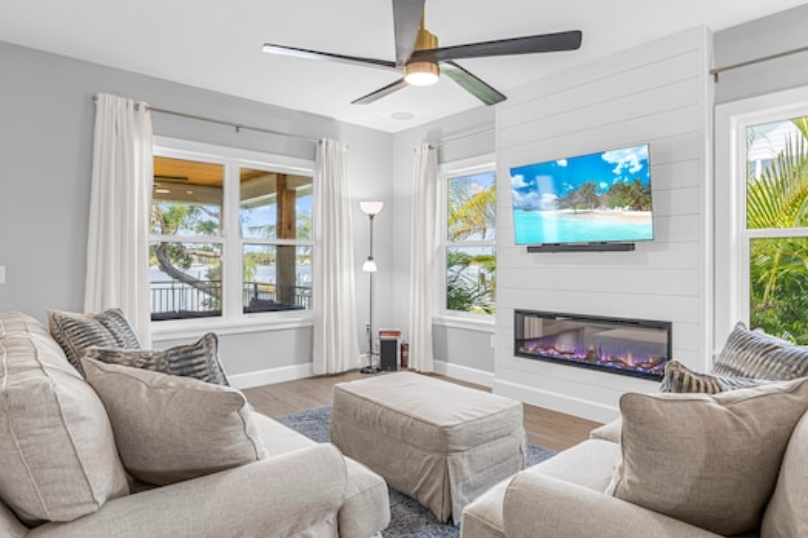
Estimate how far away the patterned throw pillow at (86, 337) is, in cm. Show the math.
Opposite edges: (54, 340), (138, 340)
Physical span ≈ 34.5 cm
Apparent span = 138 - 54 = 84 px
Focal length ≈ 510 px
Depth = focal length · physical span / apparent span = 510 · 34.5 / 84 = 209.5 cm
